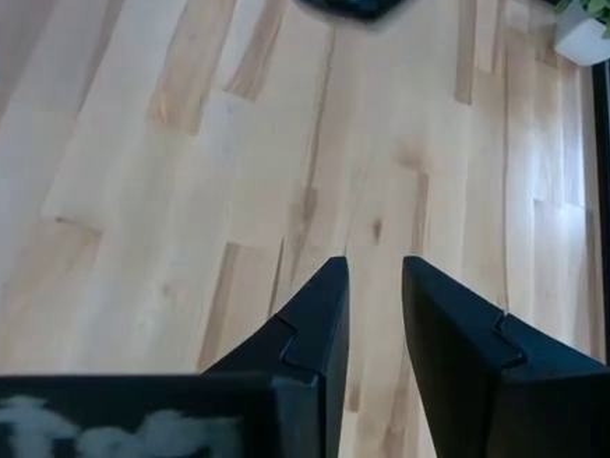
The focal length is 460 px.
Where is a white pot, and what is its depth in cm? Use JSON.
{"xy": [582, 45], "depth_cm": 54.6}
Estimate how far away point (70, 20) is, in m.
0.36
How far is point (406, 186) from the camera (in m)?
0.44
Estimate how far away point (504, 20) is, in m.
0.56
